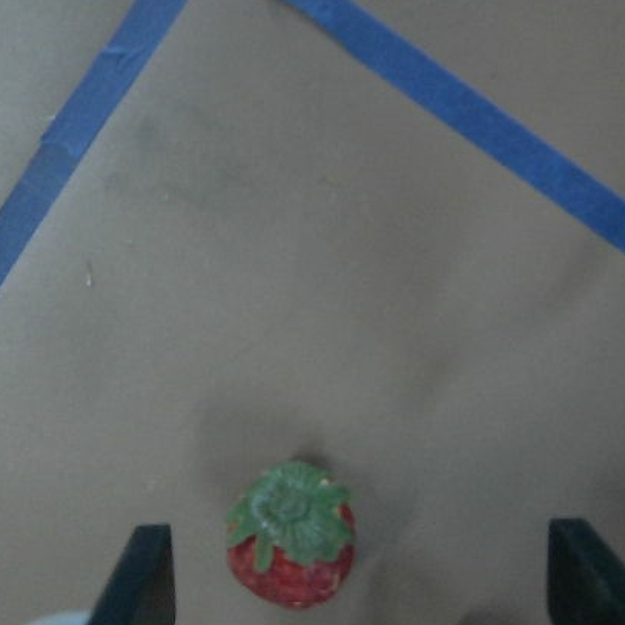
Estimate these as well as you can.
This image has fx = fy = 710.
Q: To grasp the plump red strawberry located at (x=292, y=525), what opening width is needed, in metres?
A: 0.029 m
